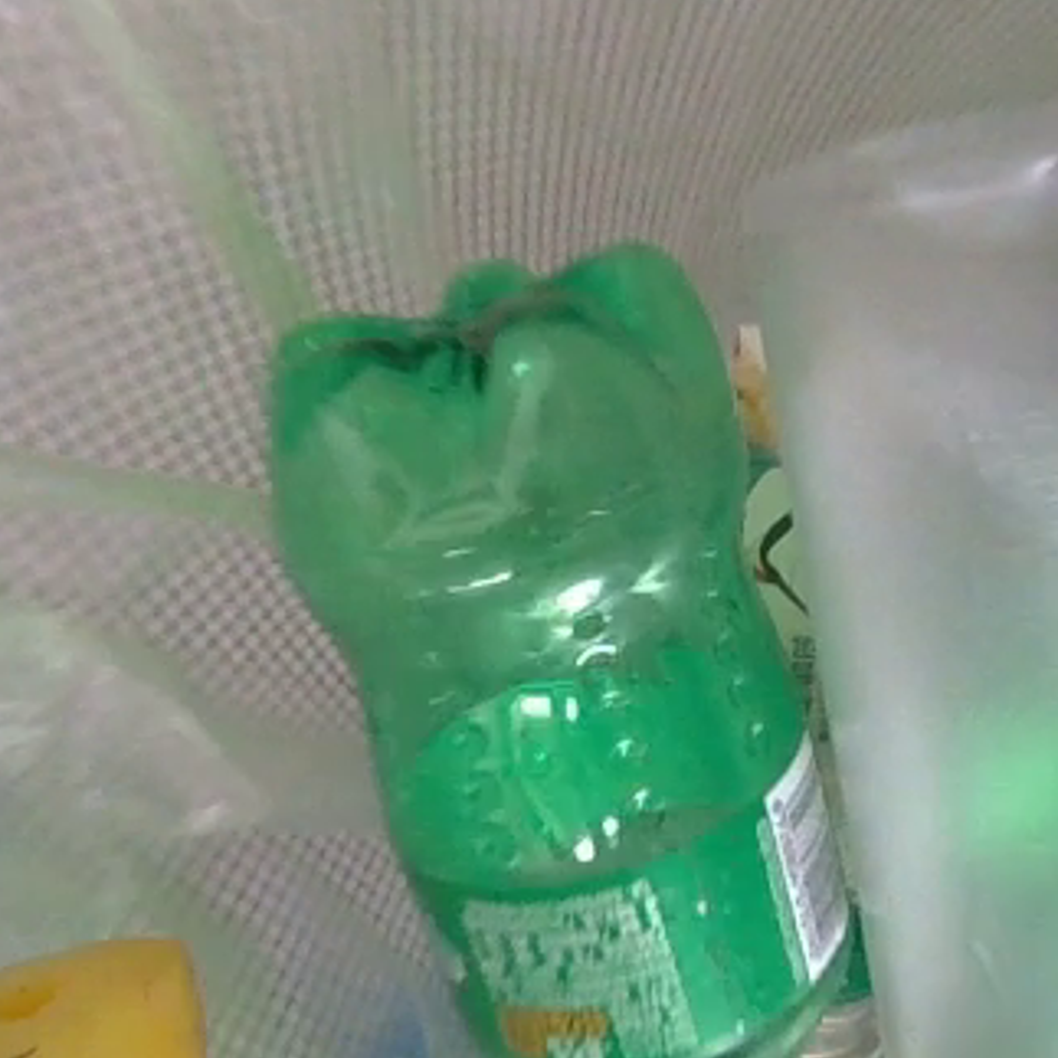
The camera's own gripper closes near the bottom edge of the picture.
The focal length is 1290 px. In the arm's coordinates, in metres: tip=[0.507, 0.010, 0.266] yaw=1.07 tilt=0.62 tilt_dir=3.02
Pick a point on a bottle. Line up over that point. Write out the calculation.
Bottle: pixel (506, 473)
Going straight down, the gripper lands at: (838, 862)
Offset right in the image ~ -0.033 m
Offset up in the image ~ 0.048 m
Image right, in the arm's axes = (cos(yaw), sin(yaw)) = (cos(1.07), sin(1.07)) = (0.480, 0.877)
Image up, in the arm's axes = (-sin(yaw), cos(yaw)) = (-0.877, 0.480)
Move = offset right * image right + offset up * image up = -0.033 * (0.480, 0.877) + 0.048 * (-0.877, 0.480) = (-0.058, -0.006) m
New position = tip + move = (0.507, 0.010) + (-0.058, -0.006) = (0.449, 0.004) m
Length of the move = sqrt((-0.058)**2 + (-0.006)**2) = 0.058 m
Lined up before moving (within 0.02 m)? 0.058 >= 0.02, so no
